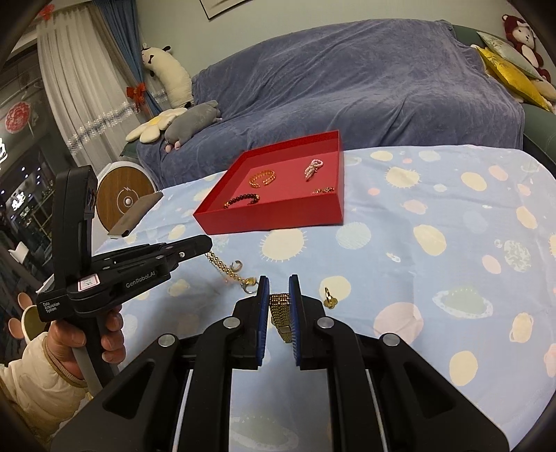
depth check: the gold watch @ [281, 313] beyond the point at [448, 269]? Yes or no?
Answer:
No
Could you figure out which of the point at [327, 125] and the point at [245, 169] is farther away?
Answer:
point at [327, 125]
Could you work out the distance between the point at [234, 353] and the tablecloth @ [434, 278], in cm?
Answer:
21.2
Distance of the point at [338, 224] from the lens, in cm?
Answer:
28.8
